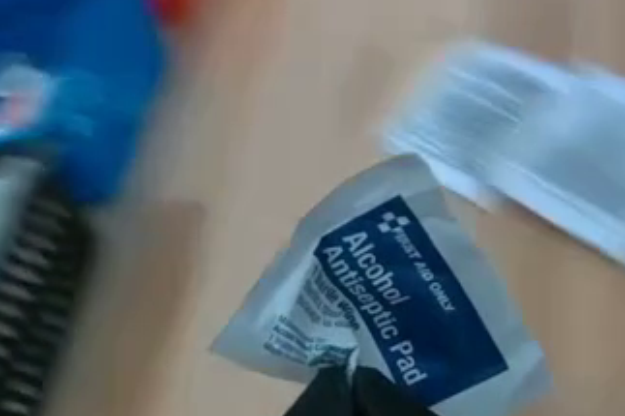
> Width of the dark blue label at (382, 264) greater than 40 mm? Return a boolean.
false
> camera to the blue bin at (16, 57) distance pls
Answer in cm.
approx. 33.9 cm
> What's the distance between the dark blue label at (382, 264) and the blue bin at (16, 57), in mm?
approx. 313 mm
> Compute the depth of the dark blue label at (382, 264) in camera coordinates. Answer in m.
approx. 0.104 m
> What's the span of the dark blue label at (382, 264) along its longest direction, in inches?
approx. 1.4 in
